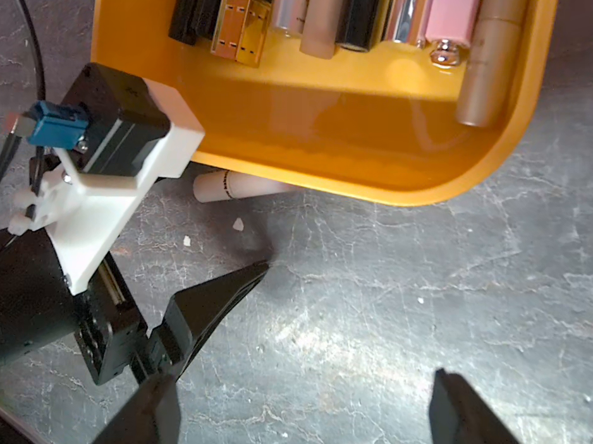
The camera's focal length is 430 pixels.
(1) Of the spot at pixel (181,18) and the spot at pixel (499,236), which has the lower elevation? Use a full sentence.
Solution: Of the spot at pixel (181,18) and the spot at pixel (499,236), the spot at pixel (499,236) is lower.
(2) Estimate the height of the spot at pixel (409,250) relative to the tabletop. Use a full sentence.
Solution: Relative to the tabletop, the height of the spot at pixel (409,250) is 0.0 inches.
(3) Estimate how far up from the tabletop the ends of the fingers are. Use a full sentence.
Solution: The fingertips are 6.1 inches off the tabletop.
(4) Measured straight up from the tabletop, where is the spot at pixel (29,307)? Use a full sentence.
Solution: Relative to the tabletop, the height of the spot at pixel (29,307) is 5.1 inches.
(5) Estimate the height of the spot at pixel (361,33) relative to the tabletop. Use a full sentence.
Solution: Measured up from the tabletop, the spot at pixel (361,33) is at 0.7 inches.
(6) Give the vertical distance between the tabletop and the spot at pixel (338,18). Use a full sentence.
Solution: Measured up from the tabletop, the spot at pixel (338,18) is at 0.6 inches.
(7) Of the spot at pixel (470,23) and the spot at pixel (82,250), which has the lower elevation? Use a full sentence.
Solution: Of the spot at pixel (470,23) and the spot at pixel (82,250), the spot at pixel (470,23) is lower.
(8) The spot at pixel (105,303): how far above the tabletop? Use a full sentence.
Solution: The spot at pixel (105,303) is 4.3 inches above the tabletop.
